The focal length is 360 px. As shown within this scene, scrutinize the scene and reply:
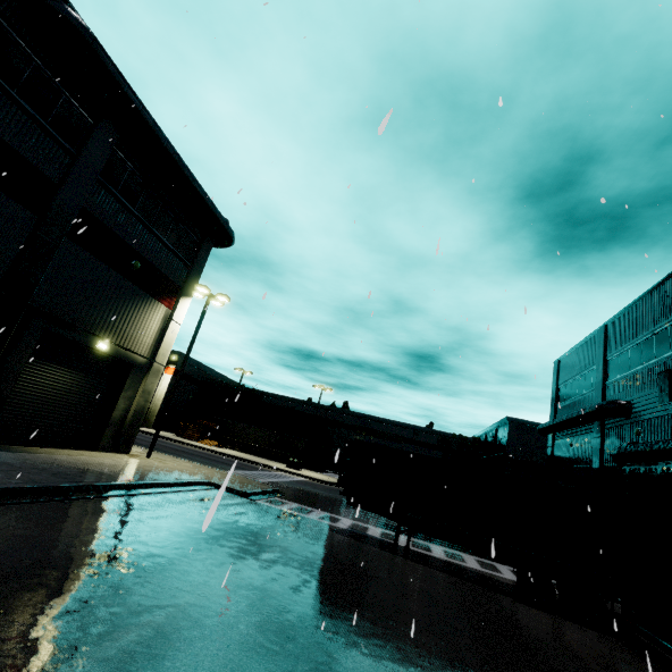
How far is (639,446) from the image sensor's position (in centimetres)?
1569

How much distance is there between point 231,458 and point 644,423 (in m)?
34.0

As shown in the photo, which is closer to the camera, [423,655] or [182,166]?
[423,655]

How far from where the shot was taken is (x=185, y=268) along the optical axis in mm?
21233

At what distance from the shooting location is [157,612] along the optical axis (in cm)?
529

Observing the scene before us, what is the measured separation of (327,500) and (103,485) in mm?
15291

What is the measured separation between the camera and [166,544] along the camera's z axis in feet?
26.8

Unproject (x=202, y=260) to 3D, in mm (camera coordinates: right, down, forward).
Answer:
(-8109, -4542, 22257)

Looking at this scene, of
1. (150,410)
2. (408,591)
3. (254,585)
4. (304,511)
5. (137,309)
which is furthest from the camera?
(150,410)

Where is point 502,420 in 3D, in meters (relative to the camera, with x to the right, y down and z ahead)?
(29.21, 14.98, 63.23)

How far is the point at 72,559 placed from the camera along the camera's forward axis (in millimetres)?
6305

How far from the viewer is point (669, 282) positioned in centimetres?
1832

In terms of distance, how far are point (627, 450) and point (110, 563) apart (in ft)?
66.1

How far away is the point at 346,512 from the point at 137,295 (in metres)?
15.9

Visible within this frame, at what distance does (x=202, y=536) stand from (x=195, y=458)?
69.6 feet

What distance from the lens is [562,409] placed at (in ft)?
94.5

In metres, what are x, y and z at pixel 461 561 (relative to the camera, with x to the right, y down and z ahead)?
(5.15, 9.29, 14.66)

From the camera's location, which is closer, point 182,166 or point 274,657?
point 274,657

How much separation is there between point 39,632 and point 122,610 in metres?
1.08

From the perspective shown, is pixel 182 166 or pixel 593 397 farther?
pixel 593 397

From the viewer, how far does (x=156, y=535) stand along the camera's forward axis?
28.2ft

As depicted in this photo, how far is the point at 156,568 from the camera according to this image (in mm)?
6787

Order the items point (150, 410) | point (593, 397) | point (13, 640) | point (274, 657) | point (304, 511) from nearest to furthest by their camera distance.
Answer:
point (13, 640), point (274, 657), point (304, 511), point (593, 397), point (150, 410)
